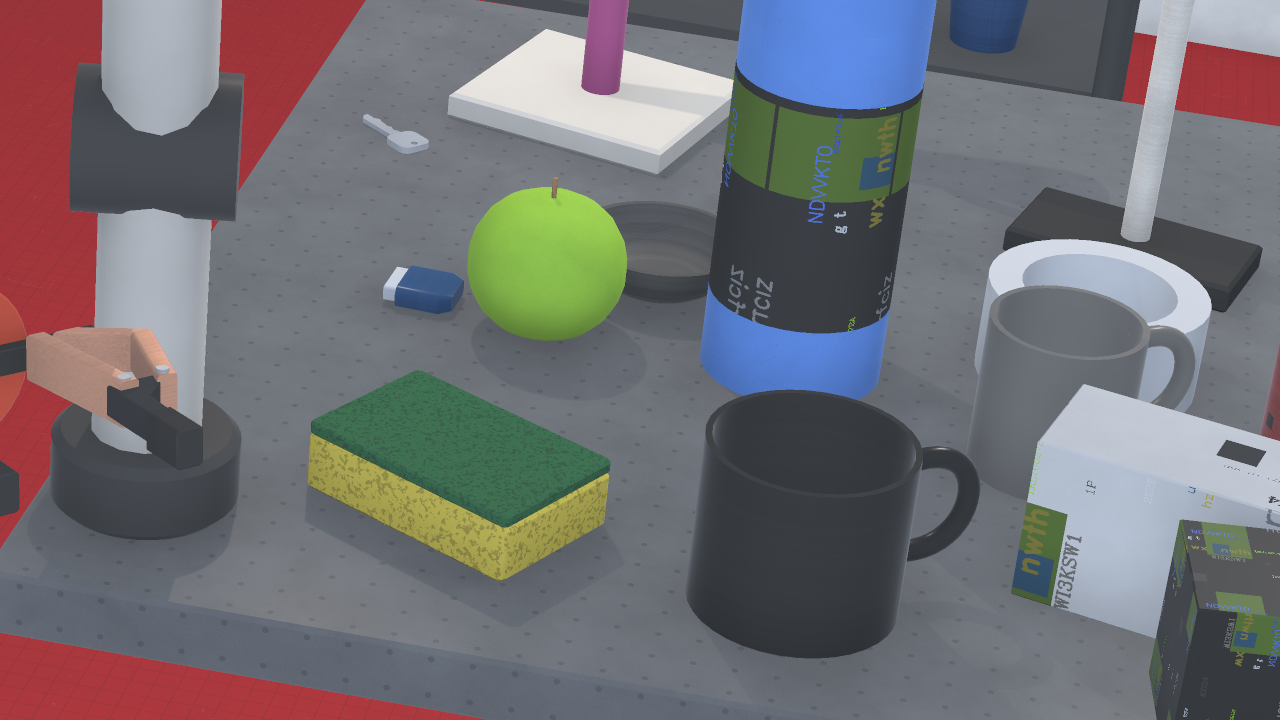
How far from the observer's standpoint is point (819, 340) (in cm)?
159.3

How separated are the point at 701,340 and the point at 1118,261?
0.694 ft

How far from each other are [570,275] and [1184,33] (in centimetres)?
35.7

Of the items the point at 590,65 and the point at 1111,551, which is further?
the point at 590,65

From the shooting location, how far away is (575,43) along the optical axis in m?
1.940

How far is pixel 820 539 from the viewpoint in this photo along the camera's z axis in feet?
4.548

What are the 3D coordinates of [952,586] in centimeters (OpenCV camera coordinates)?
(13.6, 9.9, 147.7)

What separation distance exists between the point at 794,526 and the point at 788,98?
0.800 ft

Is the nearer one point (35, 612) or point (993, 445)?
point (35, 612)

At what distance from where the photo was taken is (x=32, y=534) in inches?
56.60

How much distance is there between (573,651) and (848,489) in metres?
0.152

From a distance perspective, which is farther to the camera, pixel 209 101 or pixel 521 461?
pixel 521 461

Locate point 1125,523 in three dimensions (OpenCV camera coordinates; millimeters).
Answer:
(206, 69, 1438)

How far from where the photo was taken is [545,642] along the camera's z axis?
4.604ft

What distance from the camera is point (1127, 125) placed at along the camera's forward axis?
1955mm

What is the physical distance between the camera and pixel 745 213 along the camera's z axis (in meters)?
1.578

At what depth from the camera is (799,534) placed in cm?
138.5
